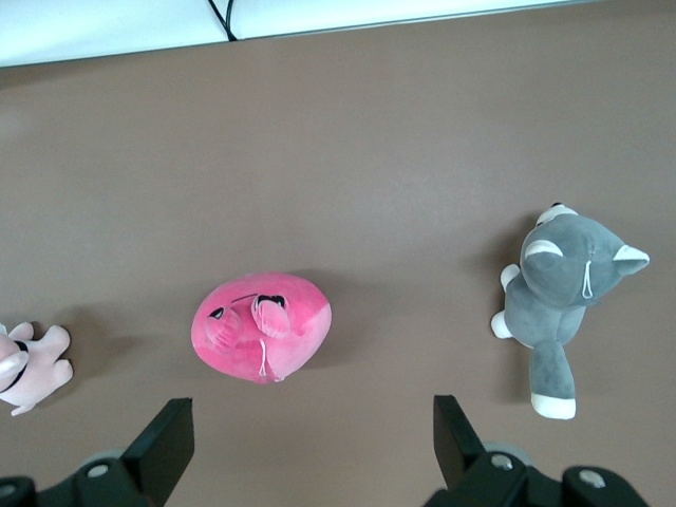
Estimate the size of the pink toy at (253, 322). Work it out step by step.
True size: about 16.4 cm
Opposite edges: (201, 305), (320, 344)
Size in pixels = sqrt((320 - 201)^2 + (344 - 305)^2) = 125 px
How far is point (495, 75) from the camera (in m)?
0.61
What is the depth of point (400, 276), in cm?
62.8
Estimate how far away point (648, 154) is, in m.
0.60
